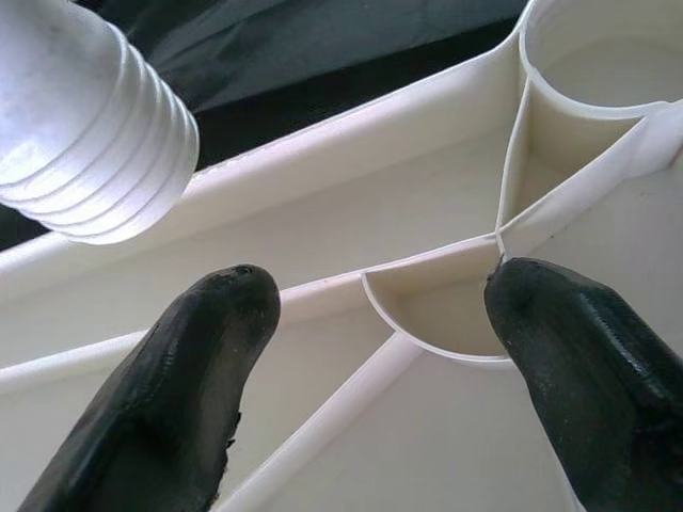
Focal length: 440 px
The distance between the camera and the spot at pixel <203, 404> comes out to 2.6 inches.
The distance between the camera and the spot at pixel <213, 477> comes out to 2.8 inches.
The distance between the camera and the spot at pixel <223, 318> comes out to 3.0 inches.
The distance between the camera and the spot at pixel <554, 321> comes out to 3.0 inches.
